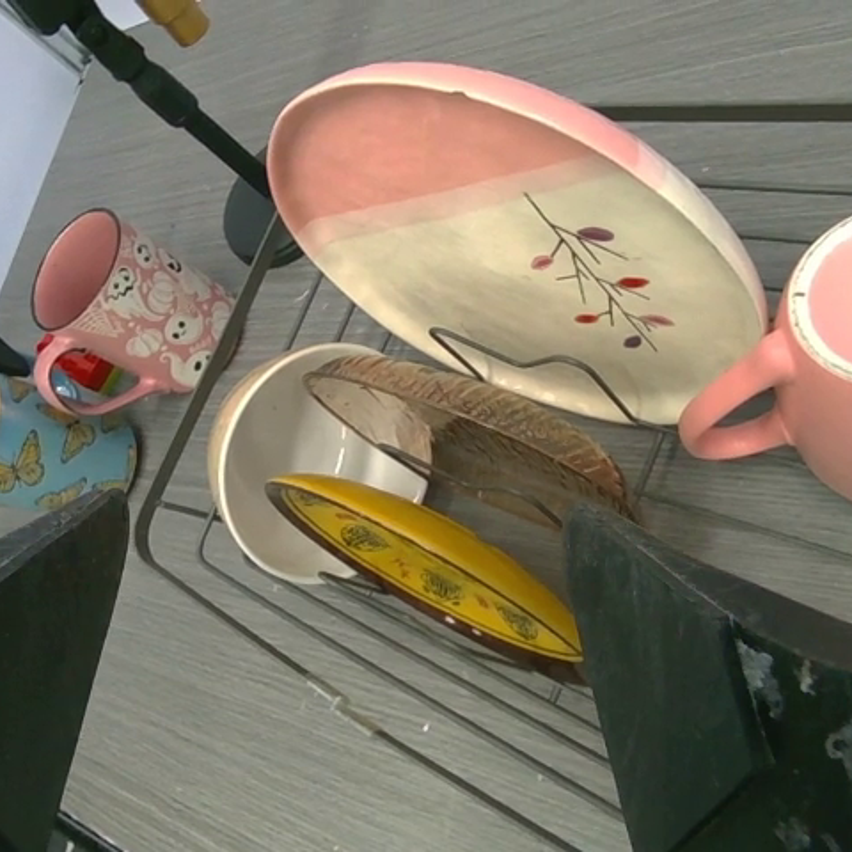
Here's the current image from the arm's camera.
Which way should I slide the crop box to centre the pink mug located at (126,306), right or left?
Left.
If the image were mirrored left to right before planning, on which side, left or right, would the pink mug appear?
Right.
